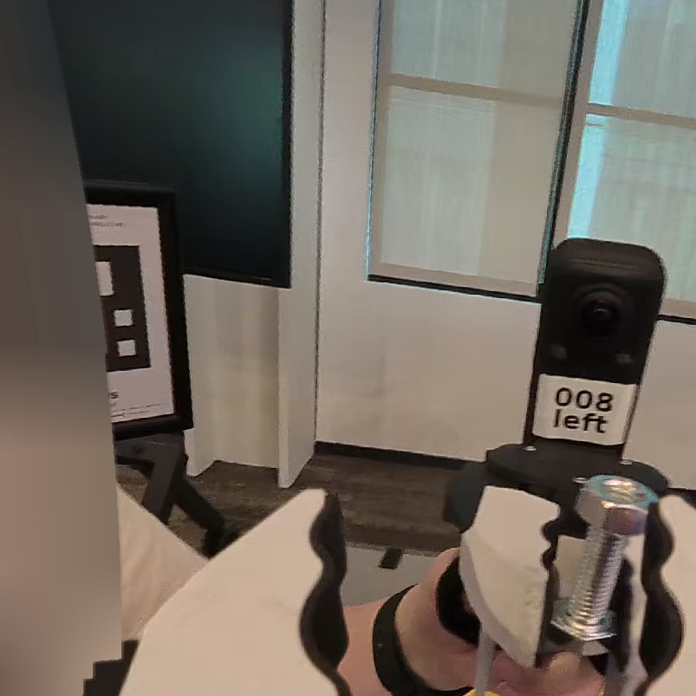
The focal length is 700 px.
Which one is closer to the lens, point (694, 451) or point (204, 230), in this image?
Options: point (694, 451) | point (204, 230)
point (204, 230)

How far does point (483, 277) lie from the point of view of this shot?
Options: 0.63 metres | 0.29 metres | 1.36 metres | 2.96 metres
2.96 metres

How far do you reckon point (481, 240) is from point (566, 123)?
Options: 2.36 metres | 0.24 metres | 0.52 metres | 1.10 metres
0.52 metres

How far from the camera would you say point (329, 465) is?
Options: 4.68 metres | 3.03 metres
3.03 metres

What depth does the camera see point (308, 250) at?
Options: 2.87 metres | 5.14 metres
2.87 metres

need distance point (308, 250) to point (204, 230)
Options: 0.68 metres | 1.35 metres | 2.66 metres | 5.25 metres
1.35 metres

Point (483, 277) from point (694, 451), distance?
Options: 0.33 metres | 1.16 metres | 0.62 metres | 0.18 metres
1.16 metres

